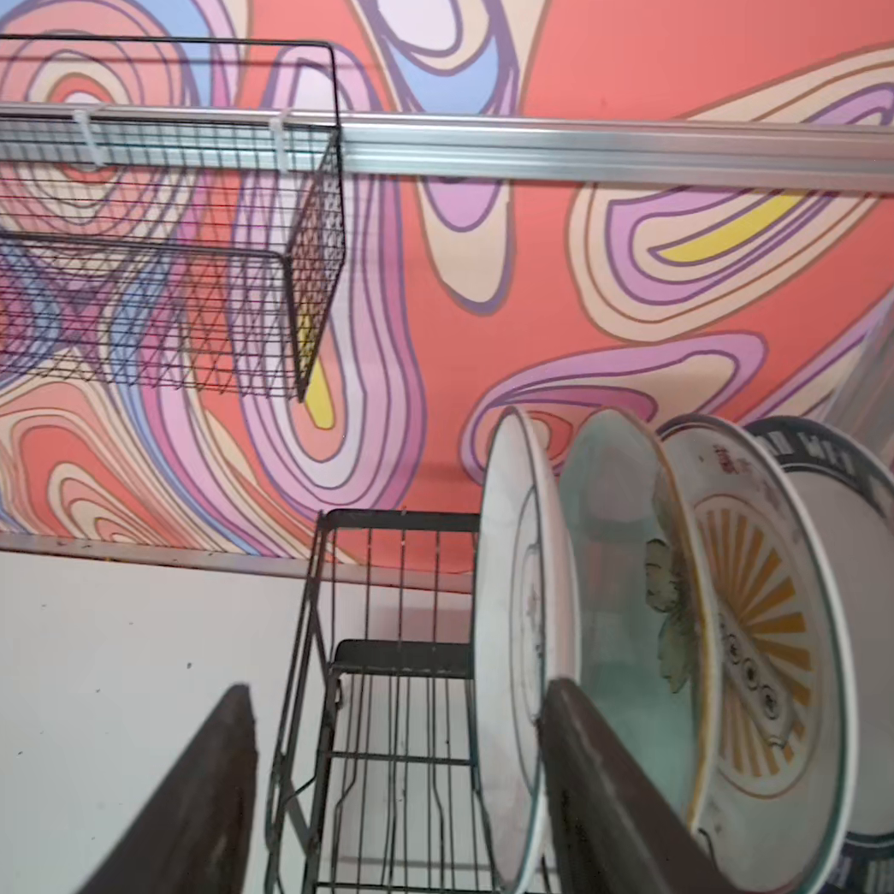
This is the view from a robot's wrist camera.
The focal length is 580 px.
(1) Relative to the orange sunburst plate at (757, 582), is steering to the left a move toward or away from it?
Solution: Away from
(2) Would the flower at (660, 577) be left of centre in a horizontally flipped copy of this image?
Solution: Yes
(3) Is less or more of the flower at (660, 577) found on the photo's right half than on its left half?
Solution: More
